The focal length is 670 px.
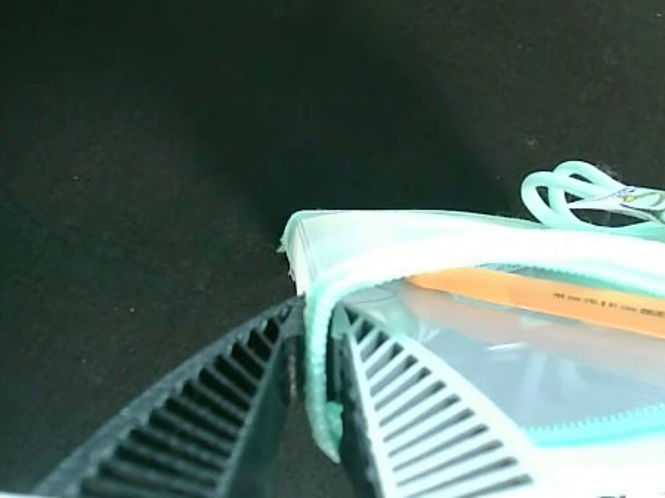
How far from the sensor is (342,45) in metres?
0.269

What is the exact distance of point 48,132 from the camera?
266 millimetres

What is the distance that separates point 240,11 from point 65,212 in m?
0.104

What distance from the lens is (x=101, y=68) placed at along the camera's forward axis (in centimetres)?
26.7

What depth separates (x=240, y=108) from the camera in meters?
0.267

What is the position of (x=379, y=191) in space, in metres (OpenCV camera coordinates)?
(0.019, -0.023, 0.267)

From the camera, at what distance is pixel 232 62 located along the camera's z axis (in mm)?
268

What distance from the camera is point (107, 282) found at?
0.265 m

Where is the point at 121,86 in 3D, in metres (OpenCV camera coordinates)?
(-0.082, -0.064, 0.267)

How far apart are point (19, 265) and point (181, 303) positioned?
0.062 meters

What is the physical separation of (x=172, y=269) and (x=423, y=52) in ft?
0.437

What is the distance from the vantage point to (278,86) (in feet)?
0.878

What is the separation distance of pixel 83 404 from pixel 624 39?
26.1 centimetres

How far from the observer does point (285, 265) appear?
0.871 feet
